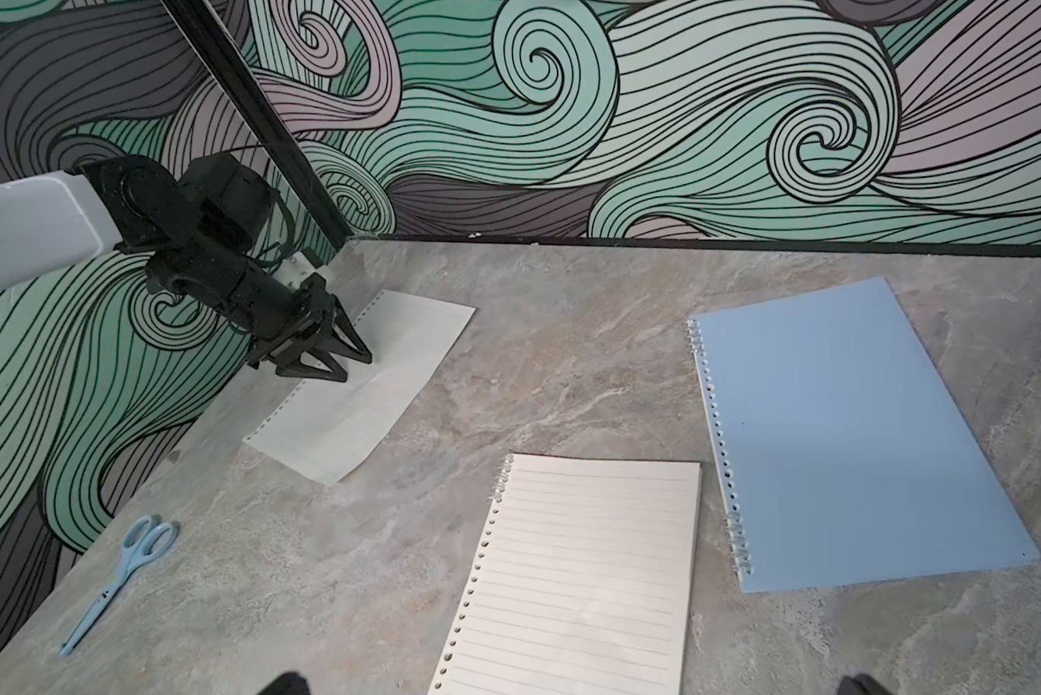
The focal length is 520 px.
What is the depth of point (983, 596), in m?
0.334
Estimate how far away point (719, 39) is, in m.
0.495
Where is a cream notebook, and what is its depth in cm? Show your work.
Location: (573, 593)
Opposite edges: (459, 601), (682, 676)
Size in the image = √((682 - 459)² + (676 - 601)²) = 235 px
Real size ≈ 17.8 cm
Distance = focal length · real size / size in the image = 520 · 17.8 / 235 = 39.4 cm
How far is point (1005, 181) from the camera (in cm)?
48.3
